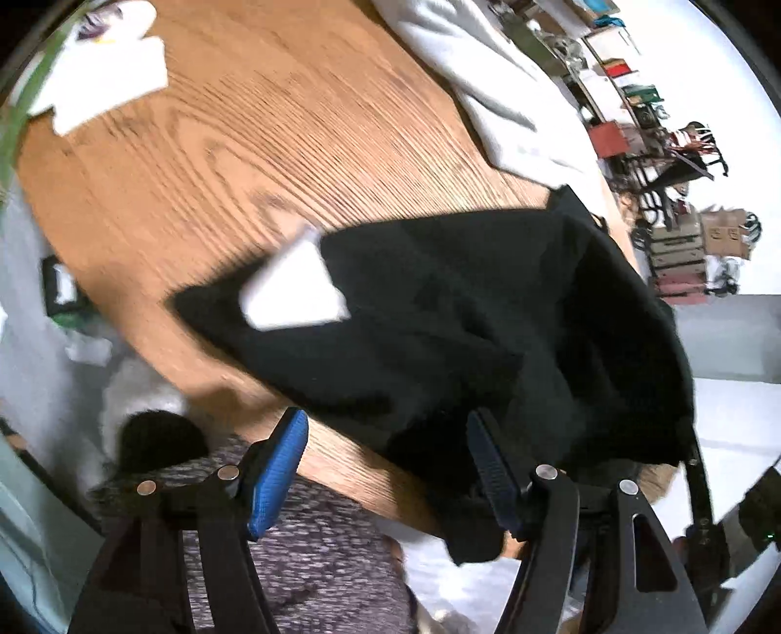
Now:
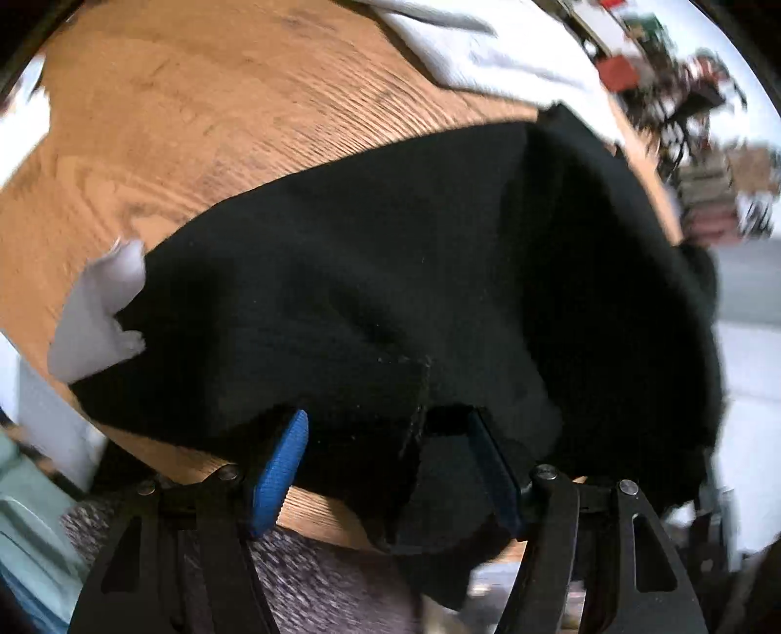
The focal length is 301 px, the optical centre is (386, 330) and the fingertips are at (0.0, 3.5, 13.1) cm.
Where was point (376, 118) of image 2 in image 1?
[453, 185]
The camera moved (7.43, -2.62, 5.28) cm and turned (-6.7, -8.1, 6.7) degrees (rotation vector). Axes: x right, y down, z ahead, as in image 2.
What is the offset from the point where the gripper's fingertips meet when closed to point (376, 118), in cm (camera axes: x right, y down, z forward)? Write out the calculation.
In image 1: (453, 185)
Lens distortion: too large to triangulate
Depth ≈ 14.2 cm
Right of the camera ≈ -0.6 cm
Down from the camera ≈ -12.2 cm
Offset = (right, down, depth) - fingertips = (-0.6, -12.2, 14.2) - (0.0, 3.5, 13.1) = (-0.6, -15.7, 1.1) cm
Between the fingers? no
